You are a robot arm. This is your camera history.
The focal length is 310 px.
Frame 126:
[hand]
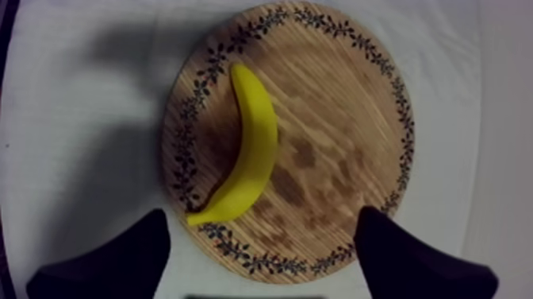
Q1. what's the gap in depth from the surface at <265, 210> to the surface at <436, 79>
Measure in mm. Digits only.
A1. 90

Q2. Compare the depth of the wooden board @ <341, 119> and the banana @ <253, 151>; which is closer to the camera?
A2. banana

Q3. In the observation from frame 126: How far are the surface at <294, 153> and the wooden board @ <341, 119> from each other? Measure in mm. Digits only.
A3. 66

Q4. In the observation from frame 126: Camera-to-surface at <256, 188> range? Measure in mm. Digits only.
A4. 260

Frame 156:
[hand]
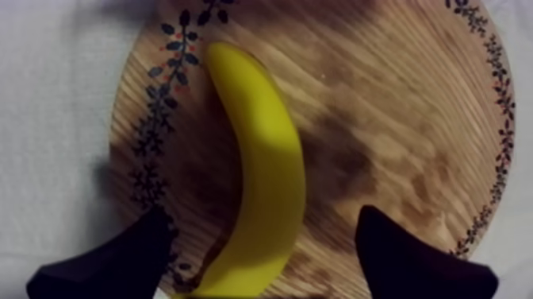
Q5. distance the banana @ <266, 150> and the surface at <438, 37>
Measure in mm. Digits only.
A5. 142

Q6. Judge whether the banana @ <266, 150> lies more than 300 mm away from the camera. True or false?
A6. false

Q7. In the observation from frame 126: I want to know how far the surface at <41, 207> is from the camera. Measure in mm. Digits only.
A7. 216

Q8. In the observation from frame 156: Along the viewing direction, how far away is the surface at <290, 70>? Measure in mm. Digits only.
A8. 163

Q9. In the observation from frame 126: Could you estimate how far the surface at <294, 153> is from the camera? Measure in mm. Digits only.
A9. 312

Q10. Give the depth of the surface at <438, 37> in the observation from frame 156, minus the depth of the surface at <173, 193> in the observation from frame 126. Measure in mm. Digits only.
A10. -81

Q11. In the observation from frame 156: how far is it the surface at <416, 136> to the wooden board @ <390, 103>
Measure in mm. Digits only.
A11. 32

